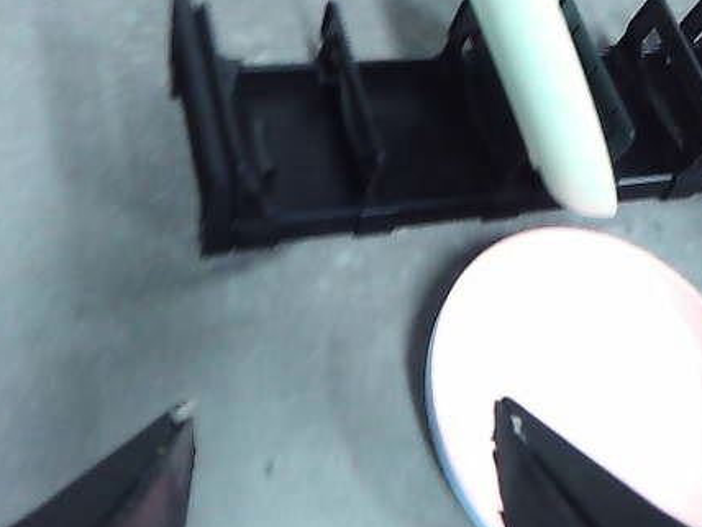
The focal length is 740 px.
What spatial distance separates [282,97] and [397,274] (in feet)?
0.430

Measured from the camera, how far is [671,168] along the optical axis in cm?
48.5

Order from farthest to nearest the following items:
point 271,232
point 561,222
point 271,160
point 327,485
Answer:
point 561,222, point 271,160, point 271,232, point 327,485

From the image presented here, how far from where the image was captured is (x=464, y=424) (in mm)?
394

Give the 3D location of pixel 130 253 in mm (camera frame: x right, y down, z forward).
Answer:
(-118, -5, 396)

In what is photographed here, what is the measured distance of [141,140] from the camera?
0.426m

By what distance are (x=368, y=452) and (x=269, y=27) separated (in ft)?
0.909

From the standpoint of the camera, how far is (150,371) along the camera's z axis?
0.373 metres

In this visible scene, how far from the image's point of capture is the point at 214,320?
0.392 metres

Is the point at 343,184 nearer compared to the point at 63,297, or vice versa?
the point at 63,297

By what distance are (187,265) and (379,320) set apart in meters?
0.110

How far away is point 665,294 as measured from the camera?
0.454 metres

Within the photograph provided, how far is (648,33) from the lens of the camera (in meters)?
0.490

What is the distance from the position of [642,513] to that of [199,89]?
31.0cm

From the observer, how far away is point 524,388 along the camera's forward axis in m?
0.420

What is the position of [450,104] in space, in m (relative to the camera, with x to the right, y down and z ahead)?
(0.064, -0.102, 0.475)

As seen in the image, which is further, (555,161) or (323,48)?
(323,48)

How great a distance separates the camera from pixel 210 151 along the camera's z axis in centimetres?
34.3

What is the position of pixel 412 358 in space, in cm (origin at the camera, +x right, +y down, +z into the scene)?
(3.4, 5.3, 41.2)

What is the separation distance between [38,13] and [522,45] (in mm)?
293

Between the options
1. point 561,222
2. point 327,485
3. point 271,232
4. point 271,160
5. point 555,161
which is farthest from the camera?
point 561,222

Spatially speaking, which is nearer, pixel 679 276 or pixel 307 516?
pixel 307 516

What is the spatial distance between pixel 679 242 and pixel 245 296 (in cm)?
29.0
